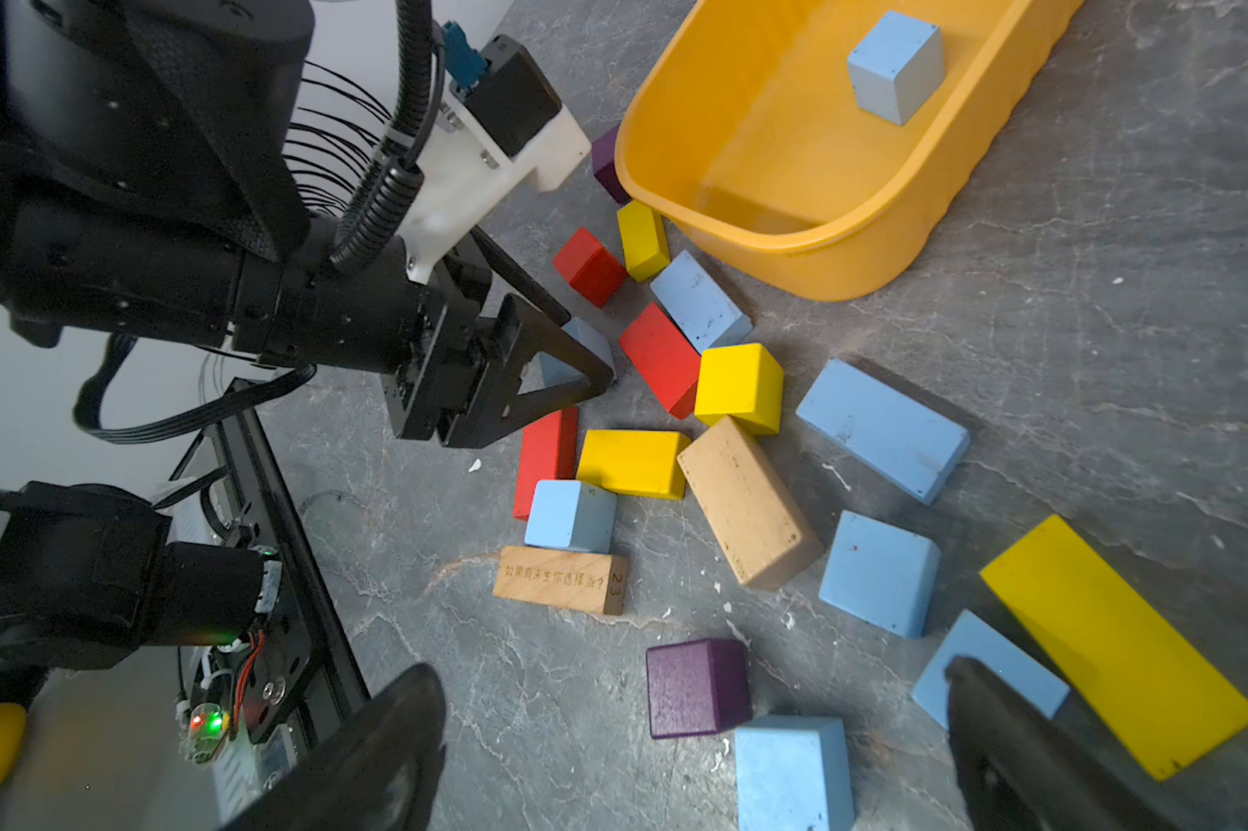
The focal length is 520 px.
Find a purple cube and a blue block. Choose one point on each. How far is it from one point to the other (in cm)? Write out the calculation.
Purple cube: at (695, 673), depth: about 18.8 cm
Blue block: at (891, 432), depth: about 19.8 cm
Offset in the image plane: about 11.0 cm
Depth offset = 19.8 - 18.8 = 1.0 cm
Straight-line distance = sqrt(offset in the image plane^2 + depth offset^2) = sqrt(11.0^2 + 1.0^2) = 11.0 cm
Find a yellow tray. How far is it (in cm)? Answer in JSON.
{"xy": [809, 191], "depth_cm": 27.4}
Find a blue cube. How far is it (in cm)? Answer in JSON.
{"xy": [881, 561], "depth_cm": 17.1}
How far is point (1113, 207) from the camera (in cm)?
20.1
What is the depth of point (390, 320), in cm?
20.8
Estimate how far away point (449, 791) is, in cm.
25.9
